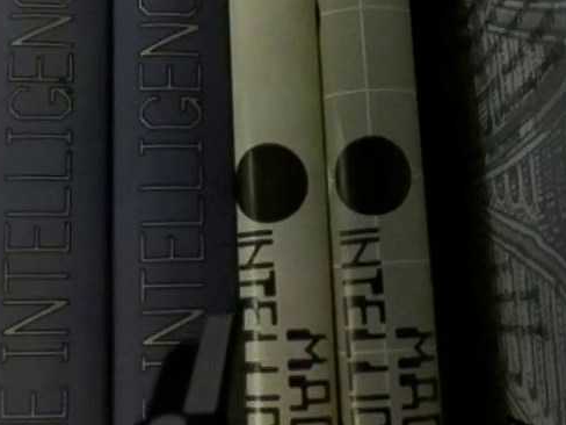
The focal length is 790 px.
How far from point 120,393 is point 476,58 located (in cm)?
14.5

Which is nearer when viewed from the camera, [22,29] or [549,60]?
[549,60]

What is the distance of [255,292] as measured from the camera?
0.230 m

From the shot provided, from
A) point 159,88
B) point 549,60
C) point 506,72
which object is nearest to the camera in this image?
point 549,60

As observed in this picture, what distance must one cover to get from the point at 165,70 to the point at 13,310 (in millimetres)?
82

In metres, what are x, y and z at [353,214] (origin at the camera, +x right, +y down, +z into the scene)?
(0.021, 0.001, 0.231)

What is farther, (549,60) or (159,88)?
(159,88)

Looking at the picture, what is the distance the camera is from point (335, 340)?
22.9 centimetres

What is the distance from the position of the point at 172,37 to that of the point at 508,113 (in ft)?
0.329

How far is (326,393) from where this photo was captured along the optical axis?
8.83 inches

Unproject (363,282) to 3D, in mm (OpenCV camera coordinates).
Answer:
(23, 20, 228)

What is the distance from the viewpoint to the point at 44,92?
0.779ft

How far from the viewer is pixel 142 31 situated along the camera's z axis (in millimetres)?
239

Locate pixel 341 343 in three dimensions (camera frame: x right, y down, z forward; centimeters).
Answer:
(1.7, 3.8, 22.8)

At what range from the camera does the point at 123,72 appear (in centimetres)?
23.8

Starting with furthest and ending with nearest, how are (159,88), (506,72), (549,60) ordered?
(159,88) > (506,72) > (549,60)

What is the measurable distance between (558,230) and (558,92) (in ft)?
0.100

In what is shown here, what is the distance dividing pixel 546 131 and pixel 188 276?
0.351 feet

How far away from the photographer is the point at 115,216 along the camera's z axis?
234 mm

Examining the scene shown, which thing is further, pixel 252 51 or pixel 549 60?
pixel 252 51

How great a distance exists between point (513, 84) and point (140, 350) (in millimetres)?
126

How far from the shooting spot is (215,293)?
0.754 ft

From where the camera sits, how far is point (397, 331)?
0.736ft
